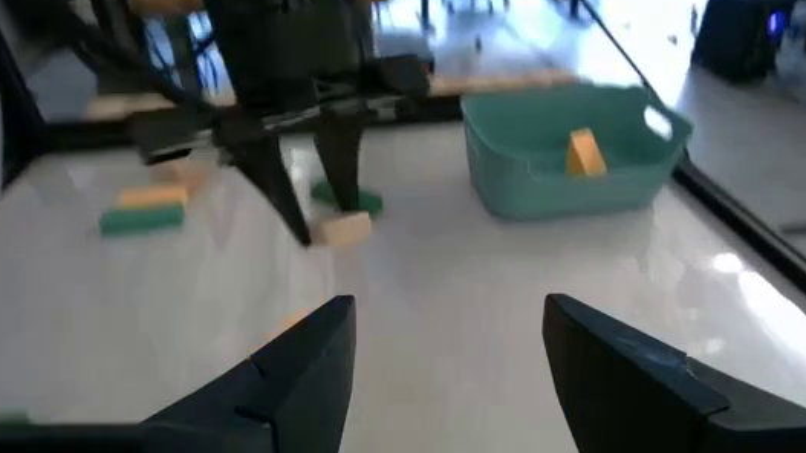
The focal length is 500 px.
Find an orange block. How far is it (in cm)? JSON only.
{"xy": [586, 161], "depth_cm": 50.9}
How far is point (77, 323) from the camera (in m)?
0.372
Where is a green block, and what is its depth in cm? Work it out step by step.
Pixel: (123, 219)
Endpoints: (99, 223), (184, 215)
Size in pixels = √((184 − 99)² + (223 − 215)²) = 85 px
Actual size ≈ 7.5 cm
Distance = focal length × actual size / size in pixels = 500 × 7.5 / 85 = 44.1 cm
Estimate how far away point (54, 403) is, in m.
0.317
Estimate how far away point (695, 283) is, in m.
0.399
